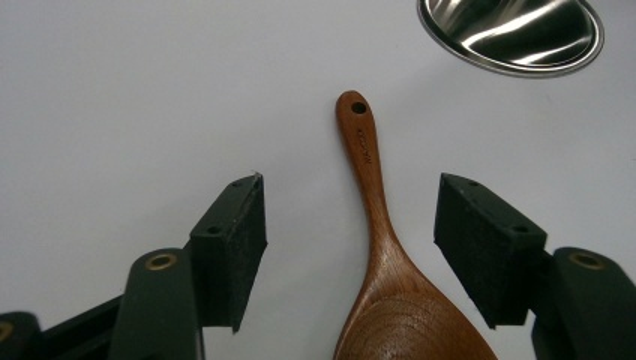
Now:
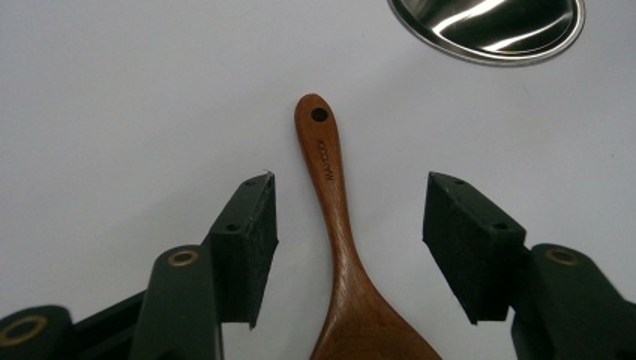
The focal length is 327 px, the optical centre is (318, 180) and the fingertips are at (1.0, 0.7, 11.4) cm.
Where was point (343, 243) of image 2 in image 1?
[380, 217]
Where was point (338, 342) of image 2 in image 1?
[375, 304]
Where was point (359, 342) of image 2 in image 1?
[394, 305]
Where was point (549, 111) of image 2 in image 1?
[572, 118]
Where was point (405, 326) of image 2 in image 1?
[438, 293]
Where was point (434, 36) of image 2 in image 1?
[463, 49]
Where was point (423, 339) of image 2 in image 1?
[455, 307]
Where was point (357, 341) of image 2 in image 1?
[393, 304]
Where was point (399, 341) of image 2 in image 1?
[431, 306]
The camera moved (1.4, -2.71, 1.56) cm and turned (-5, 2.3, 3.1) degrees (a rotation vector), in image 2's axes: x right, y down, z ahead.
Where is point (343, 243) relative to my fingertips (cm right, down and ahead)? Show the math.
Match in image 1: (380, 217)
Lens distortion: small
Corrected for the turn = (380, 217) rotated by (5, -2.3, -3.1) degrees = (367, 185)
Shift in y = 185 − 243 = -58 px
Pixels from centre = 185 − 180 = 5 px
Depth = (focal length × move down − pixels from centre × move ahead) / shift = (327 × (-2.71) − 5 × 1.56) / (-58) = (-886.17 − 7.8) / (-58) = -893.97 / (-58) = 15.4 cm
Right of the camera = (x − centre x) × depth / focal length = (343 − 318) × 15.4 / 327 = 1.2 cm
Down from the camera = (y − centre y) × depth / focal length = (243 − 180) × 15.4 / 327 = 3.0 cm
Offset = (right, down, depth) − fingertips = (1.2, 3.0, 15.4) − (1.0, 0.7, 11.4) = (0.2, 2.3, 4.0) cm
Between the fingers? no
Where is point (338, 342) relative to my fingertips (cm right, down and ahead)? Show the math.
Match in image 1: (375, 304)
Lens distortion: small
Corrected for the turn = (375, 304) rotated by (5, -2.3, -3.1) degrees = (366, 269)
Shift in y = 269 − 342 = -73 px
Pixels from centre = 269 − 180 = 89 px
Depth = (focal length × move down − pixels from centre × move ahead) / shift = (327 × (-2.71) − 89 × 1.56) / (-73) = (-886.17 − 138.84) / (-73) = -1025.01 / (-73) = 14.0 cm
Right of the camera = (x − centre x) × depth / focal length = (338 − 318) × 14.0 / 327 = 0.9 cm
Down from the camera = (y − centre y) × depth / focal length = (342 − 180) × 14.0 / 327 = 6.9 cm
Offset = (right, down, depth) − fingertips = (0.9, 6.9, 14.0) − (1.0, 0.7, 11.4) = (-0.1, 6.2, 2.6) cm
Between the fingers? no
